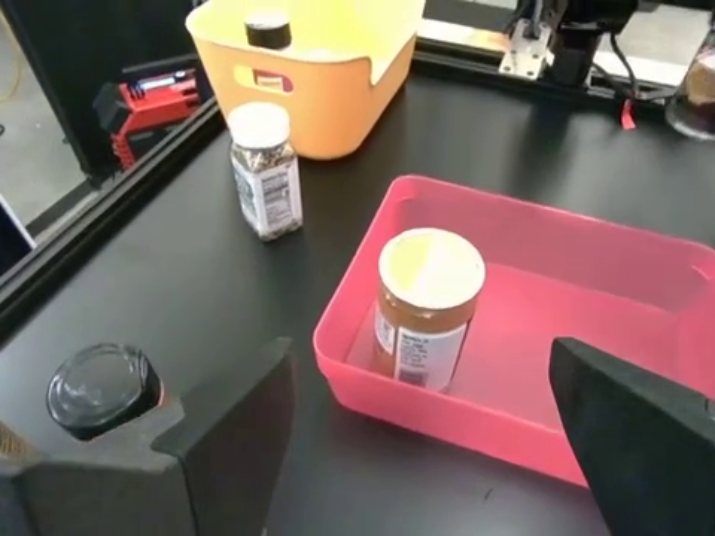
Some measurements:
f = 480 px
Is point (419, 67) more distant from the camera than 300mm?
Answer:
Yep.
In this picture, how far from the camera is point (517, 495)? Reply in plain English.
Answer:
Point (517, 495) sits 290mm from the camera.
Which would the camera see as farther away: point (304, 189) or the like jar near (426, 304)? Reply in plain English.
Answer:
Between point (304, 189) and the like jar near (426, 304), the one lying at greater depth is point (304, 189).
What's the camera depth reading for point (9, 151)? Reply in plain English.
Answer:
The camera is separated from point (9, 151) by 2000mm.
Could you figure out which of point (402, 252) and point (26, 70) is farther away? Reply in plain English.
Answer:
Of point (402, 252) and point (26, 70), the more distant from the viewpoint is point (26, 70).
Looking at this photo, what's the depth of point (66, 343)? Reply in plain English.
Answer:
Point (66, 343) lies at roughly 366mm from the camera.
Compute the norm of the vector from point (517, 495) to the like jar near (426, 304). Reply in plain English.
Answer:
The real-world distance between point (517, 495) and the like jar near (426, 304) is approximately 144mm.
